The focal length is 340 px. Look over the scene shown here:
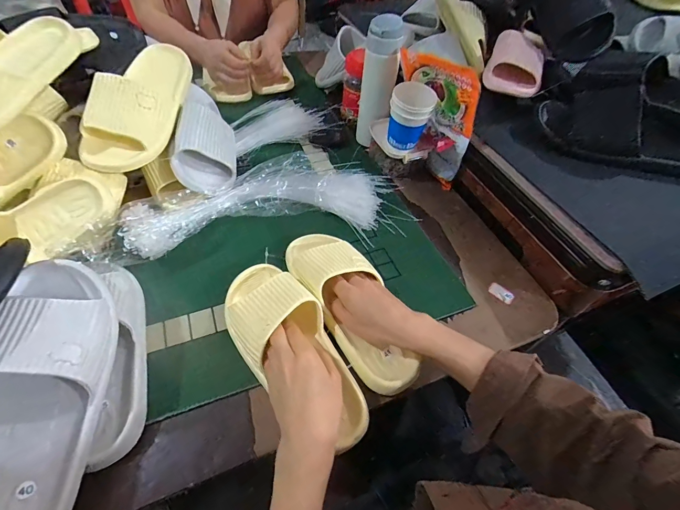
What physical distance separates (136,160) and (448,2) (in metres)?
0.650

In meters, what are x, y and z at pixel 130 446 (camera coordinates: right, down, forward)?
(-0.215, 0.197, 0.346)

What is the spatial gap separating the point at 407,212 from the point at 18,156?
582mm

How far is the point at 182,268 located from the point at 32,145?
0.262 meters

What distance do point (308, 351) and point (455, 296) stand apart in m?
0.257

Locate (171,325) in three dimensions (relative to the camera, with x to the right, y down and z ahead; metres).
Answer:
(-0.224, 0.094, 0.446)

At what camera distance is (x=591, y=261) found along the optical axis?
0.454 meters

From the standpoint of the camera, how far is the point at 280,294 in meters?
0.420

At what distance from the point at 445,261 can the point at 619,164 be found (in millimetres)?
288

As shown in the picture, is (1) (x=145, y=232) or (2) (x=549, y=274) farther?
(2) (x=549, y=274)

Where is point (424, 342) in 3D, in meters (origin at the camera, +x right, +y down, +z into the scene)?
(0.091, 0.094, 0.364)

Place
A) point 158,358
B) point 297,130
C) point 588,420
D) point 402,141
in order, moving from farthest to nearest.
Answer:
point 297,130 → point 402,141 → point 158,358 → point 588,420

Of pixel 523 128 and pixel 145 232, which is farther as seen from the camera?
pixel 523 128

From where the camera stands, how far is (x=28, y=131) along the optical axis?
0.462 m

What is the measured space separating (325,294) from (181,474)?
0.245m

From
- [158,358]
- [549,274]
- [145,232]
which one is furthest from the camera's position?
[549,274]

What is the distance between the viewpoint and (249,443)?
0.369 metres

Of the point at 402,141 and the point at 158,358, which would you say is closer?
the point at 158,358

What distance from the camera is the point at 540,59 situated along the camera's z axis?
607mm

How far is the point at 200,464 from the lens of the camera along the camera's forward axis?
0.355m

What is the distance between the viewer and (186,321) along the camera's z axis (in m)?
0.450

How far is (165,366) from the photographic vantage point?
0.412 metres

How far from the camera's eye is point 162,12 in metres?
0.895
